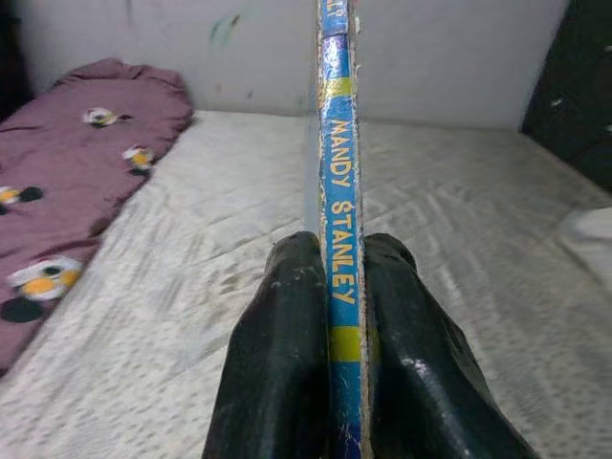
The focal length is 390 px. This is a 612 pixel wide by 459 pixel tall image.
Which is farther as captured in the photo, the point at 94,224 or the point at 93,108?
the point at 93,108

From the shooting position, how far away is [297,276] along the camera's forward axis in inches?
2.80

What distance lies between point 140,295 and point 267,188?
417 mm

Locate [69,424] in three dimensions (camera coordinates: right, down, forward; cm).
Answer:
(-27.3, 22.3, 44.0)

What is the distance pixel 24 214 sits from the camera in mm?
751

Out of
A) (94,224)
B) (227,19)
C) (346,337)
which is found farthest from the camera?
(227,19)

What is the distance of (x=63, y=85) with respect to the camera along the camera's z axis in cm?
125.6

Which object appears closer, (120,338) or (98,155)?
(120,338)

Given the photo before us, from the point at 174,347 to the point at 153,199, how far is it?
432 millimetres

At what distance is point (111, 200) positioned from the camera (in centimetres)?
81.8

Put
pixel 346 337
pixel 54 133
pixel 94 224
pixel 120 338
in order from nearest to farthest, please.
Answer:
1. pixel 346 337
2. pixel 120 338
3. pixel 94 224
4. pixel 54 133

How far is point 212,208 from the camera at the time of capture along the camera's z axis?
2.777 feet

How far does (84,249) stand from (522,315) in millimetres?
757

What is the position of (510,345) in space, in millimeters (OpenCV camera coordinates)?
(301, 177, 580)

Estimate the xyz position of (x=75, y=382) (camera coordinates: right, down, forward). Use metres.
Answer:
(-0.293, 0.194, 0.483)

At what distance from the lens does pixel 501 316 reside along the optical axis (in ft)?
2.07

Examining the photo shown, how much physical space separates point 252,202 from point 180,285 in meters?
0.30

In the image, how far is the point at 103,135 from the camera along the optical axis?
1.07 meters

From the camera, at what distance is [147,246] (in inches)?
28.55

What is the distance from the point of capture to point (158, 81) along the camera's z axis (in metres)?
1.30

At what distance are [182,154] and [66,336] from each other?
0.64 m

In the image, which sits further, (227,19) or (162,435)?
(227,19)

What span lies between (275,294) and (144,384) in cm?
50.1
